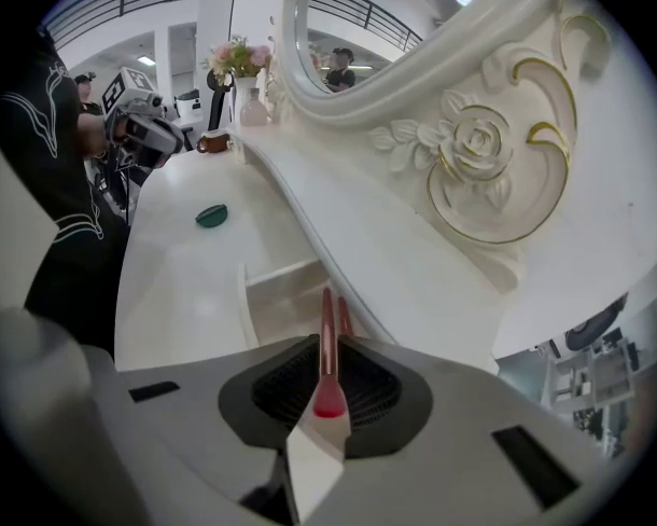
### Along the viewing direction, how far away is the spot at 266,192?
31.2 centimetres

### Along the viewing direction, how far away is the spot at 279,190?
32.2 centimetres

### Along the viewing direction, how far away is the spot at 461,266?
14.2 centimetres

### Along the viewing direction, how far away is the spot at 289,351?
8.4 centimetres

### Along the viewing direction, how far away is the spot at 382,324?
10.1 centimetres

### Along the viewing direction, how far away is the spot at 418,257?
14.3 centimetres

